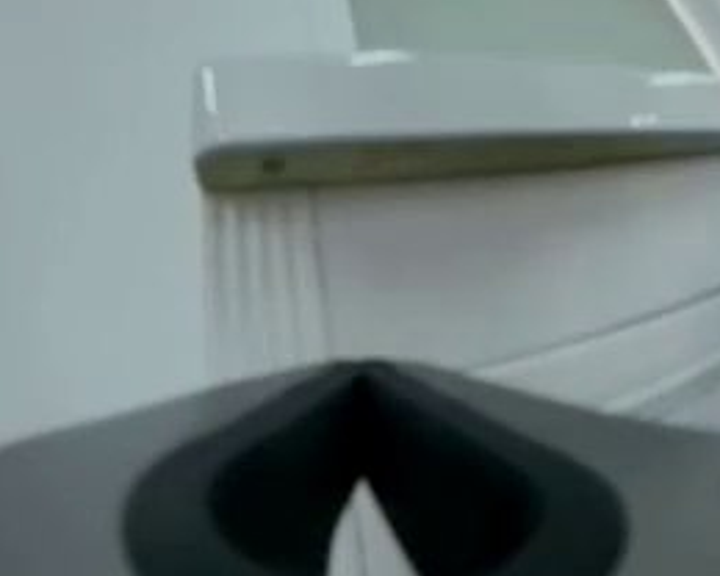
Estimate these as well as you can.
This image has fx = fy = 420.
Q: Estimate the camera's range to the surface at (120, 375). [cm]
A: 60.7 centimetres
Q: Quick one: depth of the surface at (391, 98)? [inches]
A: 6.3 inches
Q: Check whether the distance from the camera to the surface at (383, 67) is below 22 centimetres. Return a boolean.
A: true
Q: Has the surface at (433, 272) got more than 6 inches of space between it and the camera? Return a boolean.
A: true
